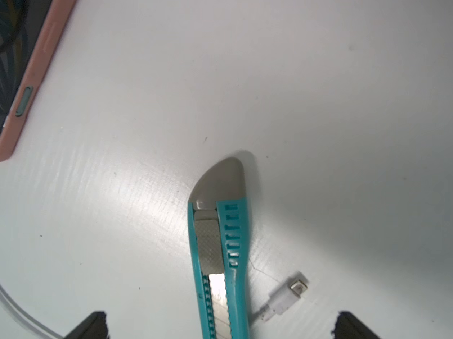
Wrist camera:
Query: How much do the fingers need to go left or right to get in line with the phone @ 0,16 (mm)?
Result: 124 millimeters left.
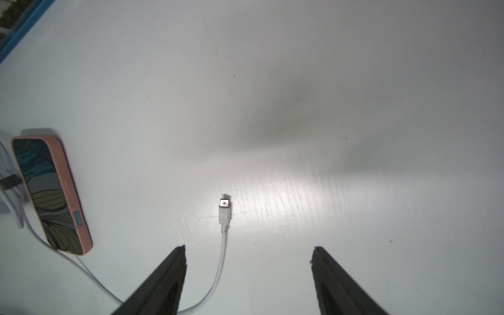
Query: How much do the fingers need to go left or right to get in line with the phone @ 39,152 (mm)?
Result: 243 millimeters left.
